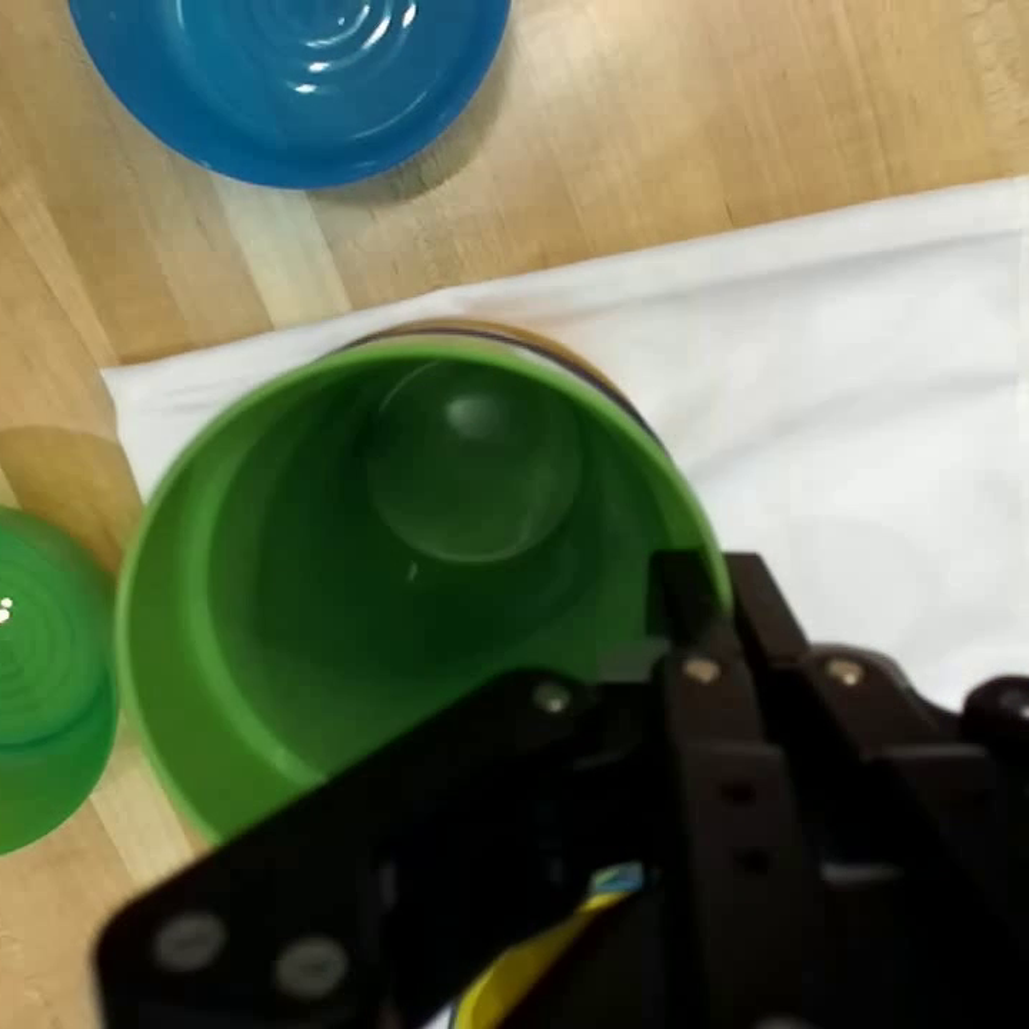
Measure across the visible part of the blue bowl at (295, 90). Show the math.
True size ≈ 10.2 cm
Opposite edges: (116, 94), (472, 94)
Apparent size = 472 - 116 = 356 px
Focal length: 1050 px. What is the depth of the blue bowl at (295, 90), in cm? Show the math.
Distance = focal length * true size / apparent size = 1050 * 10.2 / 356 = 30.1 cm
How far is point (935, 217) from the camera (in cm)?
33.5
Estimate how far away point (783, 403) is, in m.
0.351
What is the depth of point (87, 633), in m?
0.361
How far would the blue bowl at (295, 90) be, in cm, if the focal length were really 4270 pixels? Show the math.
Distance = focal length * true size / apparent size = 4270 * 10.2 / 356 = 122.3 cm
